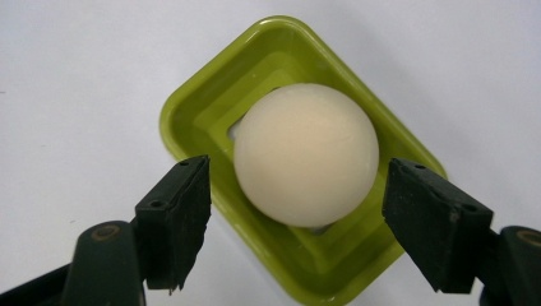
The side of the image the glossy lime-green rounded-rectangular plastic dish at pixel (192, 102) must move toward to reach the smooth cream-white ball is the right.
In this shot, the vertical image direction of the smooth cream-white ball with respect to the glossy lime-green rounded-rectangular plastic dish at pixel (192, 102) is down.
